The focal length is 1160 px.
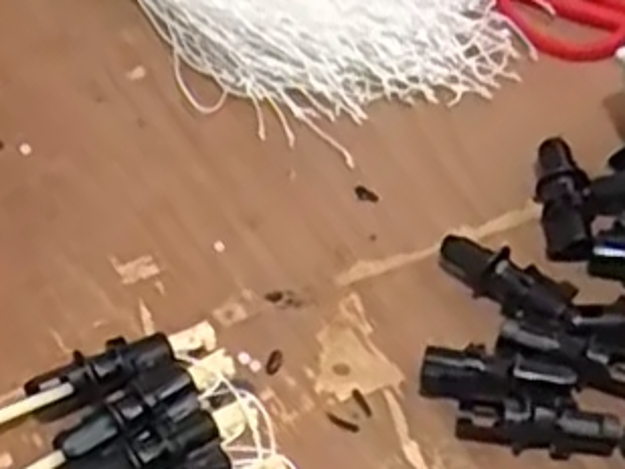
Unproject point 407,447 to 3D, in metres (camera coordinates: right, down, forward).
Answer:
(0.042, 0.094, 0.506)

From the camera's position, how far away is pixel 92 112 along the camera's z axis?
65.2 centimetres

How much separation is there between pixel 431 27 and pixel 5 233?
26.0 cm

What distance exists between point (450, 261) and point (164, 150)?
170 millimetres

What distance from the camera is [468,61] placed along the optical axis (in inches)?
25.93

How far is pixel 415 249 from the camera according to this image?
58.4cm

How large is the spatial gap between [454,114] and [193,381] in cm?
22.2

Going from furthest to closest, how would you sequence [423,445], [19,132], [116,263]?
[19,132]
[116,263]
[423,445]

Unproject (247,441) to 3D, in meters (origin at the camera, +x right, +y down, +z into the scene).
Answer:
(-0.028, 0.090, 0.496)

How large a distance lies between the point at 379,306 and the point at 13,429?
0.182 meters

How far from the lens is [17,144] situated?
63.0 cm

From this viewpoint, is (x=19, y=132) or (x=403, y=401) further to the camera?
(x=19, y=132)

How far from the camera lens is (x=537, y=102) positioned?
2.118 ft

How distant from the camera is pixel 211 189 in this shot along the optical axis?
0.608 m

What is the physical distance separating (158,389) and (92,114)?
203 millimetres

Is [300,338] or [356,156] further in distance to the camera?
[356,156]

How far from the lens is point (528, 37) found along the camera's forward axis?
2.216ft

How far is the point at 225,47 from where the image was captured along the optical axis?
66.9 cm

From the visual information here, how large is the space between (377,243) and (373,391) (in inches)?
3.52

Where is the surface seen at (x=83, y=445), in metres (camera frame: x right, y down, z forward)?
(-0.098, 0.090, 0.486)

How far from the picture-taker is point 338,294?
22.27 inches

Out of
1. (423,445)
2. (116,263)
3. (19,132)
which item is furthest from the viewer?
(19,132)
